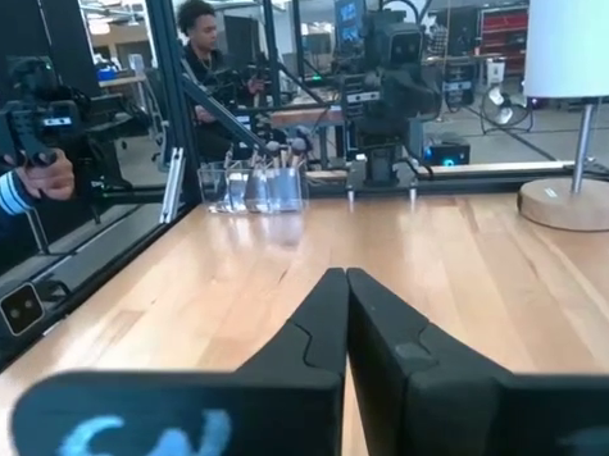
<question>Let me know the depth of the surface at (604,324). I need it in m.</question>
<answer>Around 0.368 meters</answer>
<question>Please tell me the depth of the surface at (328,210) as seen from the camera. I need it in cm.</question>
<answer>Around 71.6 centimeters</answer>
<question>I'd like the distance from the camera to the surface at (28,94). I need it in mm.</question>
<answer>Around 536 millimeters</answer>
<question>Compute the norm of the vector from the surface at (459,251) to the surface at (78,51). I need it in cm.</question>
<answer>Around 310.2 centimeters</answer>
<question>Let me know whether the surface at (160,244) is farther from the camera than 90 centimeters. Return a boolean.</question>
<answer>False</answer>
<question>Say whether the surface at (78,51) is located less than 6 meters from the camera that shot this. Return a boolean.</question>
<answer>True</answer>
